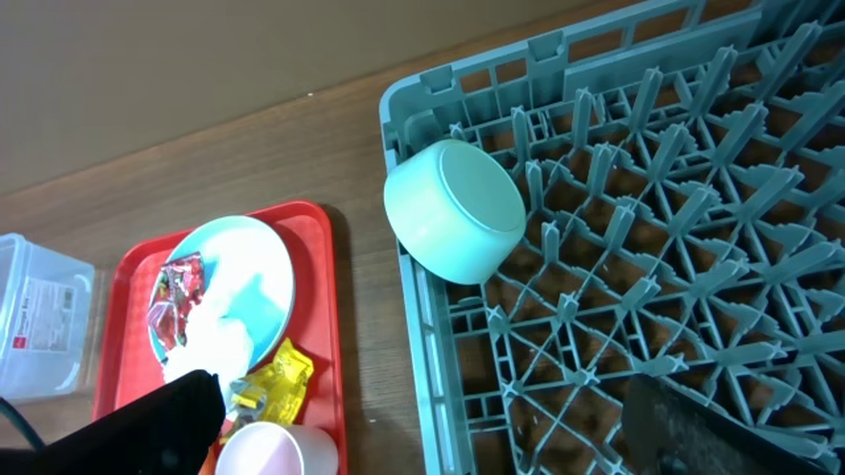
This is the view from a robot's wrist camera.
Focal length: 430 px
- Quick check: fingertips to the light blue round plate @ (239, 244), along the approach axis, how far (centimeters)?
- 36.7 cm
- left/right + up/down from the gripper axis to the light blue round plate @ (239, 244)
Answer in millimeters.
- Left: 207 mm; down: 140 mm
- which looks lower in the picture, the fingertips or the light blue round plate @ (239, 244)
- The fingertips
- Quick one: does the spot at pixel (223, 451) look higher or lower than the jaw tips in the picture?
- Lower
